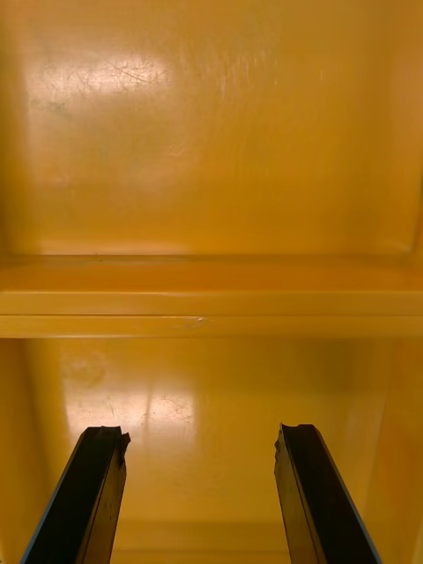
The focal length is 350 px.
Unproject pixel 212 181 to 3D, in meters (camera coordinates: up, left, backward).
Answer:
(0.064, -0.007, -0.241)

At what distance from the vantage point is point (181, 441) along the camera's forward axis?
30.4cm

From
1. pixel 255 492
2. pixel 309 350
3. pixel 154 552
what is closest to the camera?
pixel 309 350

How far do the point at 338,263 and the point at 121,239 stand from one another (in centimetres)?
15.6

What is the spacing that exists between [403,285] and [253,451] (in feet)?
0.648

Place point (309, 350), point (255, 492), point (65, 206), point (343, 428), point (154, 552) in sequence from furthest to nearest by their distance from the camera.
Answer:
point (154, 552) > point (255, 492) > point (343, 428) > point (309, 350) > point (65, 206)

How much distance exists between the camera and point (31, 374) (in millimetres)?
287

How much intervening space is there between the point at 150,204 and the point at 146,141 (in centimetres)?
4.2

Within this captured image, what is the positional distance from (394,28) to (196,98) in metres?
0.129

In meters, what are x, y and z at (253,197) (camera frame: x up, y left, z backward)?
(0.053, -0.035, -0.243)

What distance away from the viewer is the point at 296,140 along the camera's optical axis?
0.232m

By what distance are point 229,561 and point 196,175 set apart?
0.369 meters

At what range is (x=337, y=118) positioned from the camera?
0.228 metres

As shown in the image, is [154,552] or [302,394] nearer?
[302,394]

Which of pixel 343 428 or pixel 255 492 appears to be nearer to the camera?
pixel 343 428

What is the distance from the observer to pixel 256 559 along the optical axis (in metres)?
0.340

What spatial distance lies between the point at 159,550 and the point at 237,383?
20.7 cm

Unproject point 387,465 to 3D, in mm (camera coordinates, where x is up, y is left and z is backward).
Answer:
(-165, -158, -293)

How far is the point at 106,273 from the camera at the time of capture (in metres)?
0.224

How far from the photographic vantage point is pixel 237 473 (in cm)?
31.3

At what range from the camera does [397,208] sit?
244mm

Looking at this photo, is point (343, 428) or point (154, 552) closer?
point (343, 428)

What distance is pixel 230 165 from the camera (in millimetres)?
238
